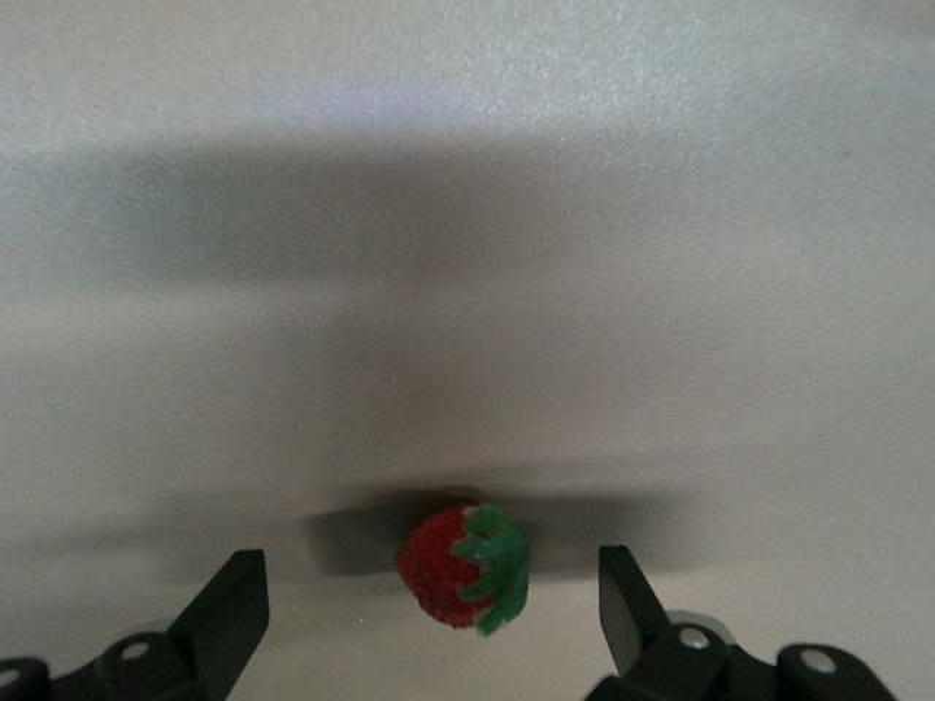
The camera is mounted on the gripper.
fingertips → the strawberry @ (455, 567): 23 millimetres
